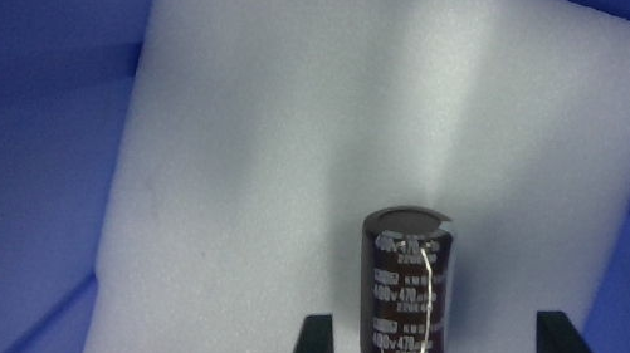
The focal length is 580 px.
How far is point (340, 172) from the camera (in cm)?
21.7
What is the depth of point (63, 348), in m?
0.208
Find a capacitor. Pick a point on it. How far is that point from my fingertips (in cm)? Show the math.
Where the fingertips would meet: pixel (434, 343), depth ≈ 16.0 cm
Capacitor: pixel (408, 241), depth ≈ 19.3 cm
Ahead = object depth - fingertip depth = 19.3 - 16.0 = 3.3 cm
Right of the fingertips ≈ -0.6 cm
Down from the fingertips ≈ -2.1 cm
Total distance = √(ahead² + right² + down²) = √(3.3² + (-0.6)² + (-2.1)²) = 4.0 cm
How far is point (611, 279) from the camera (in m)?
0.223
